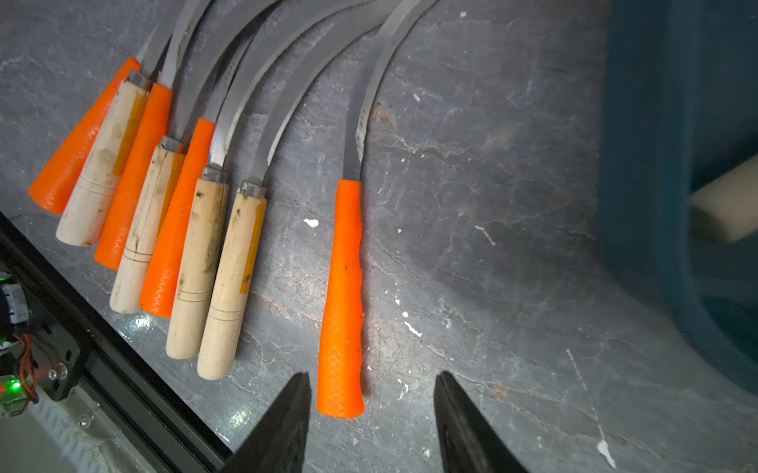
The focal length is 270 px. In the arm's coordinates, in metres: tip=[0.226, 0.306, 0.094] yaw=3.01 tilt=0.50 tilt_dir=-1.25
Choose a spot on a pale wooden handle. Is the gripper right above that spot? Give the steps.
Pale wooden handle: at (80, 225)
Spot straight below the gripper: (403, 315)
Offset right in the image ≈ -0.248 m
Offset up in the image ≈ 0.055 m
Image right, in the arm's axes = (cos(yaw), sin(yaw)) = (cos(3.01), sin(3.01)) = (-0.991, 0.131)
Image up, in the arm's axes = (-sin(yaw), cos(yaw)) = (-0.131, -0.991)
Move = offset right × image right + offset up × image up = -0.248 × (-0.991, 0.131) + 0.055 × (-0.131, -0.991) = (0.239, -0.087) m
Goal = tip + move = (0.226, 0.306) + (0.239, -0.087) = (0.465, 0.219) m
Distance to move = √(0.239² + (-0.087)²) = 0.254 m
Lined up (within 0.02 m)? 0.254 ≥ 0.02, so no
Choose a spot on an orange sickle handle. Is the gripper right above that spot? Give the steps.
Orange sickle handle: at (154, 123)
Spot straight below the gripper: (403, 315)
Offset right in the image ≈ -0.193 m
Offset up in the image ≈ 0.129 m
Image right, in the arm's axes = (cos(yaw), sin(yaw)) = (cos(3.01), sin(3.01)) = (-0.991, 0.131)
Image up, in the arm's axes = (-sin(yaw), cos(yaw)) = (-0.131, -0.991)
Move = offset right × image right + offset up × image up = -0.193 × (-0.991, 0.131) + 0.129 × (-0.131, -0.991) = (0.174, -0.153) m
Goal = tip + move = (0.226, 0.306) + (0.174, -0.153) = (0.400, 0.153) m
Distance to move = √(0.174² + (-0.153)²) = 0.232 m
Lined up (within 0.02 m)? 0.232 ≥ 0.02, so no
